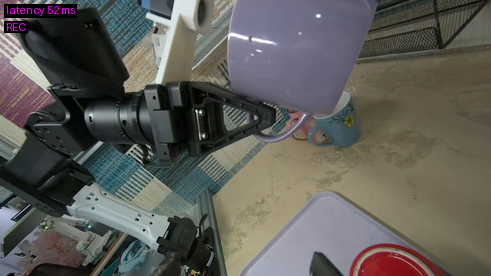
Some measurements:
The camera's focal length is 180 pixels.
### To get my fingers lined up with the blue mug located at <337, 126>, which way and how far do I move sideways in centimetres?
right 20.3

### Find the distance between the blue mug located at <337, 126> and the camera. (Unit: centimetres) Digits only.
39.5

